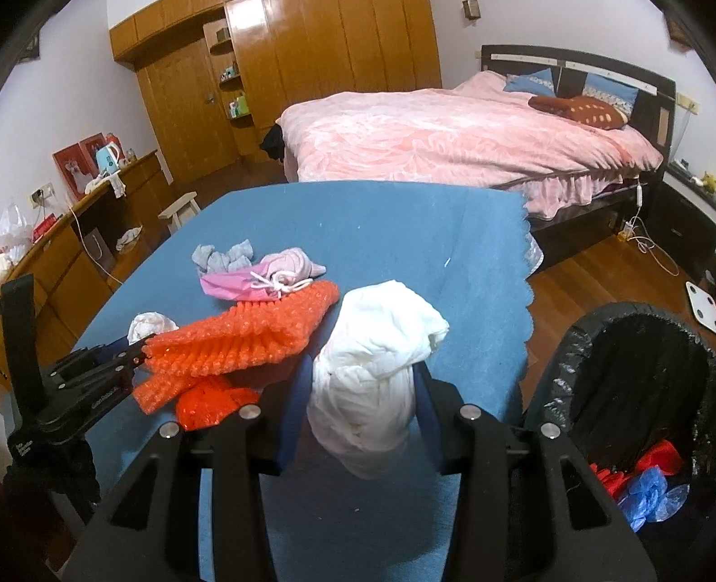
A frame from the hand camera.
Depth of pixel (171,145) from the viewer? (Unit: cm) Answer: 257.7
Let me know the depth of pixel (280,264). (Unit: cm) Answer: 23.9
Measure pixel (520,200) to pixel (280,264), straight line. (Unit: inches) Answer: 12.9
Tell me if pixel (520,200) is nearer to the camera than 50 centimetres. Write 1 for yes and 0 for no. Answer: 1
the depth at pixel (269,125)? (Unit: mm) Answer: 2478
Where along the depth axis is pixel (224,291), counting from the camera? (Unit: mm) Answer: 229
